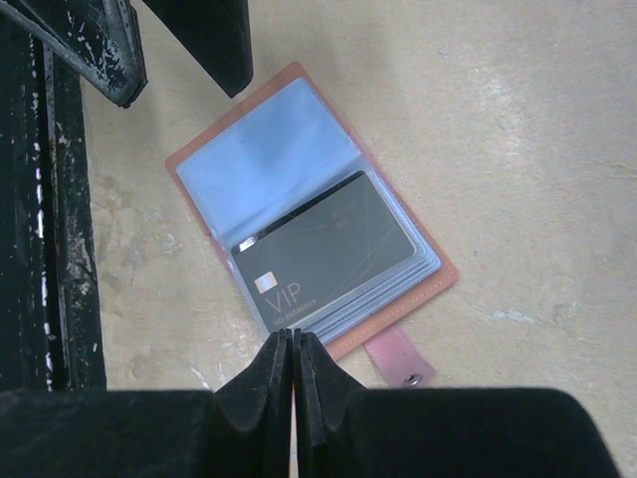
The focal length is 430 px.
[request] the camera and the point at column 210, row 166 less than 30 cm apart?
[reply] Yes
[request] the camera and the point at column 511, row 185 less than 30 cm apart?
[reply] Yes
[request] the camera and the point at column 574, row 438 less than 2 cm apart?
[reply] No
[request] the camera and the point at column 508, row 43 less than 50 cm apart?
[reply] Yes
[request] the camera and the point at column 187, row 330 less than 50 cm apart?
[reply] Yes
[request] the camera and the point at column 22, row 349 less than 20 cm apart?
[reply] No
